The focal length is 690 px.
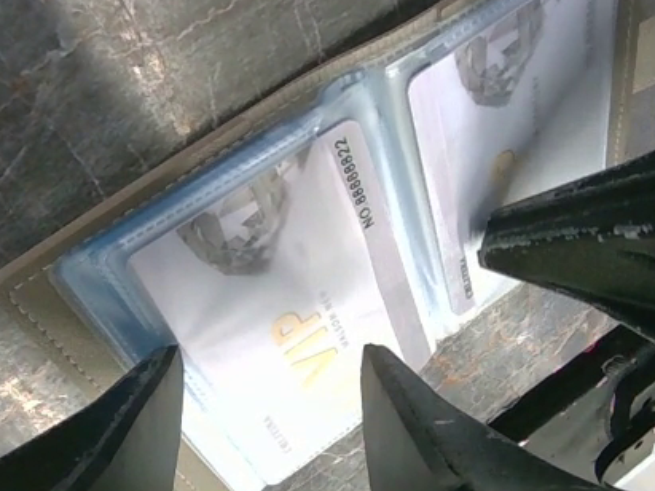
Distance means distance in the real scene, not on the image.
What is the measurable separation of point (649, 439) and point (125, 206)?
1.036ft

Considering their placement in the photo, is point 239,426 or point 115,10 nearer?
point 115,10

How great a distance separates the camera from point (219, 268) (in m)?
0.15

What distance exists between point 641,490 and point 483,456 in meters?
0.37

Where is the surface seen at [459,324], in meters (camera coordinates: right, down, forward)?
(0.038, 0.023, 0.203)

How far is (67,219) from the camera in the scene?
0.12m

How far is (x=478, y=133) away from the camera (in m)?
0.17

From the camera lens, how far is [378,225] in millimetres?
164

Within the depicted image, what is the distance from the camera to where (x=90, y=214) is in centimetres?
12.6

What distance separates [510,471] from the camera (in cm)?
8.2

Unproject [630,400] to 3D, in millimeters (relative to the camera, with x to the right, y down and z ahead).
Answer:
(137, 71, 320)

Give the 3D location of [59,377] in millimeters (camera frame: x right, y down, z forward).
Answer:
(-57, 28, 142)

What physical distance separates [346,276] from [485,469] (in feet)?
0.29

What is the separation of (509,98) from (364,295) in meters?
0.06

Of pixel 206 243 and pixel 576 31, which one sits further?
pixel 576 31

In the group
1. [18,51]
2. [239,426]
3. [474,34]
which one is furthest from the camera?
[239,426]

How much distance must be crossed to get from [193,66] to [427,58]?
0.170 feet

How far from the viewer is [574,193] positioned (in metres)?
0.16

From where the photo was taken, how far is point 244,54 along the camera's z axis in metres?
0.13

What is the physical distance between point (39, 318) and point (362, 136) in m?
0.08

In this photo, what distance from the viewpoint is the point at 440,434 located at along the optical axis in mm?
95

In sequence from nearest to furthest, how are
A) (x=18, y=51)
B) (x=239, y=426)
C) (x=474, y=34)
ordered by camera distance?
(x=18, y=51)
(x=474, y=34)
(x=239, y=426)

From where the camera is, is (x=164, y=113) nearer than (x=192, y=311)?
Yes
